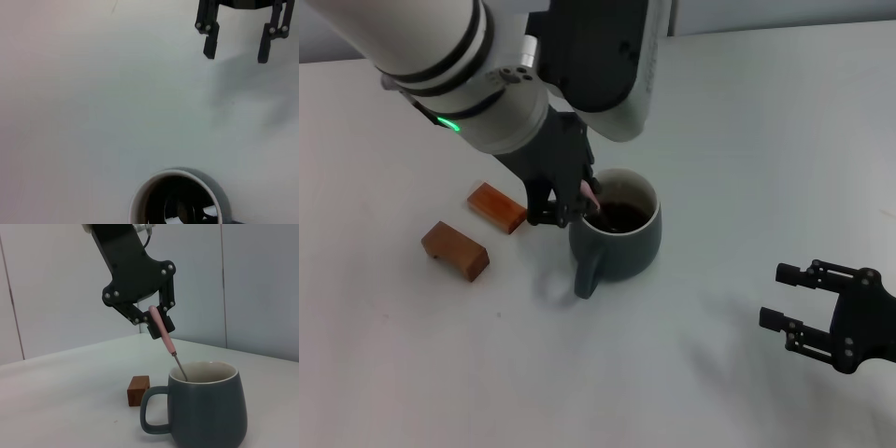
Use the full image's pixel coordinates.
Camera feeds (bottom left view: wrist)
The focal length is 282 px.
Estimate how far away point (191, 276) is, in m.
0.806
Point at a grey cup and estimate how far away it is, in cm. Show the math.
Location: (208, 413)
Edges: (140, 404), (245, 404)
Span in pixels = 245 - 140 = 105 px
True span ≈ 12.0 cm
Depth = focal length × true span / span in pixels = 282 × 12.0 / 105 = 32.2 cm
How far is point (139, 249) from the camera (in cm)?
33.2
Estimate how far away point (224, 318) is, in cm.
74.8
